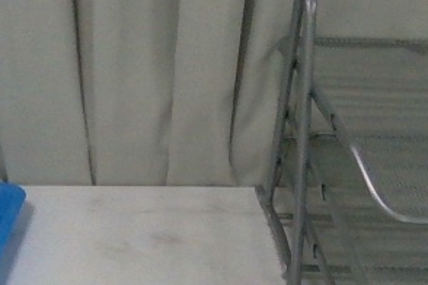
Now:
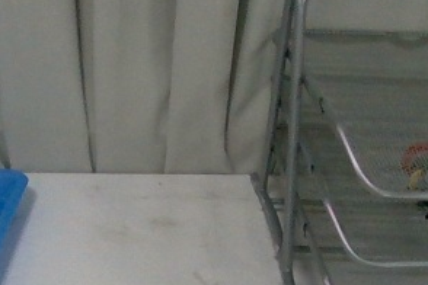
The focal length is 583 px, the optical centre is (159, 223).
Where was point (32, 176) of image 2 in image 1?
[30, 190]
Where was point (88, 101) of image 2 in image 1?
[87, 112]
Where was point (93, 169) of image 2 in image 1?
[93, 182]
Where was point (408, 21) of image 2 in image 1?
[420, 29]
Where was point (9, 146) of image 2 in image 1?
[6, 158]
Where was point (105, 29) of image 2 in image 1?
[105, 39]
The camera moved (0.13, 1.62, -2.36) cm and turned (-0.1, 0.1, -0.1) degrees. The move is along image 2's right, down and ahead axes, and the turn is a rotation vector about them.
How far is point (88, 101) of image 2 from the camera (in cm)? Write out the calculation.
Match in image 1: (87, 112)
Lens distortion: small
Corrected for the turn = (87, 112) rotated by (0.1, -0.1, 0.1) degrees = (86, 111)
Disparity in y = 111 - 101 = 10 px
Pixels from centre = 111 - 223 = -112 px
Depth = (focal length × move down - pixels from centre × move ahead) / disparity = (583 × 1.62 - (-112) × (-2.36)) / 10 = (944.46 - 264.32) / 10 = 680.14 / 10 = 68.0 cm
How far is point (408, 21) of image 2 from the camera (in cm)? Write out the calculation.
Match in image 1: (420, 29)
Lens distortion: small
Corrected for the turn = (420, 29) rotated by (0.1, -0.1, 0.1) degrees = (419, 28)
Disparity in x = 419 - 408 = 11 px
Pixels from centre = 419 - 159 = 260 px
Depth = (focal length × move right - pixels from centre × move ahead) / disparity = (583 × 0.13 - 260 × (-2.36)) / 11 = (75.79 - (-613.6)) / 11 = 689.39 / 11 = 62.7 cm
